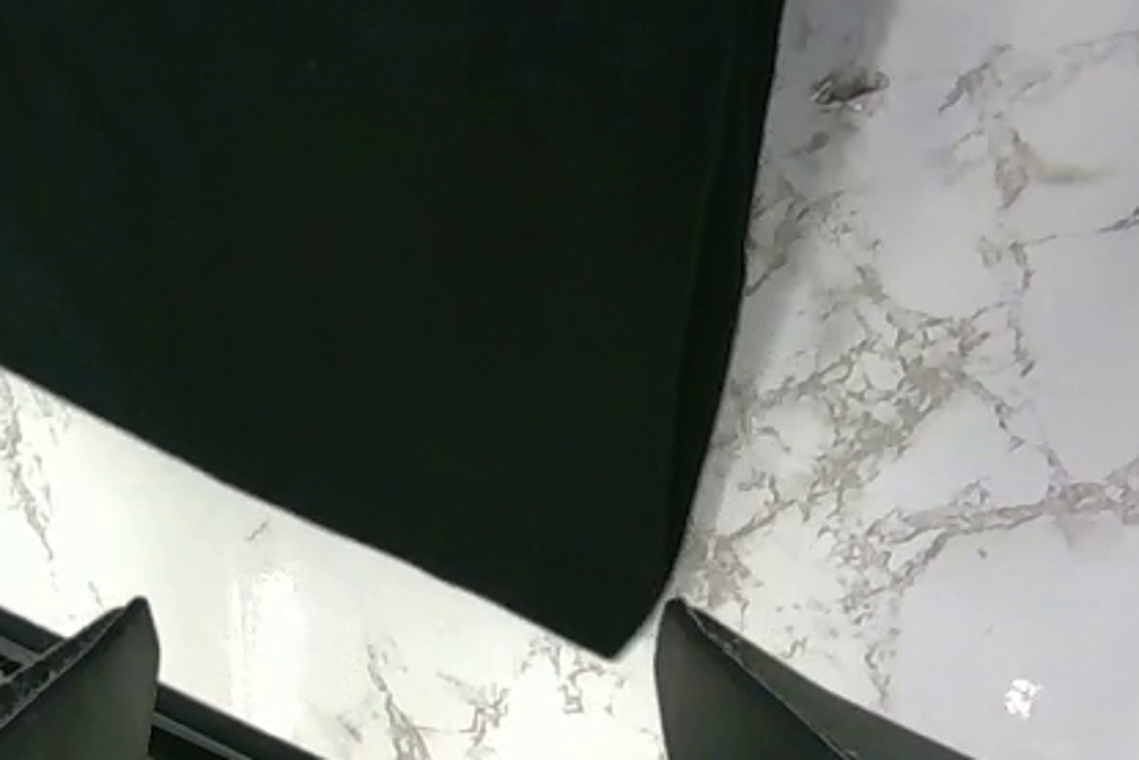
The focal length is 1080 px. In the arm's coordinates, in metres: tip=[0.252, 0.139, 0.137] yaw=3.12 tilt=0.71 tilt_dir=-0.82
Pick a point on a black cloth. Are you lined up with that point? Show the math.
Black cloth: pixel (322, 146)
Going straight down, the gripper lands at: (677, 406)
Offset right in the picture ~ -0.093 m
Offset up in the picture ~ 0.054 m
Picture right, in the arm's axes = (cos(yaw), sin(yaw)) = (cos(3.12), sin(3.12)) = (-1.000, 0.022)
Picture up, in the arm's axes = (-sin(yaw), cos(yaw)) = (-0.022, -1.000)
Move = offset right * picture right + offset up * picture up = -0.093 * (-1.000, 0.022) + 0.054 * (-0.022, -1.000) = (0.092, -0.056) m
Goal = tip + move = (0.252, 0.139) + (0.092, -0.056) = (0.344, 0.083) m
Length of the move = sqrt(0.092**2 + (-0.056)**2) = 0.108 m
Lined up (within 0.02 m)? 0.108 >= 0.02, so no
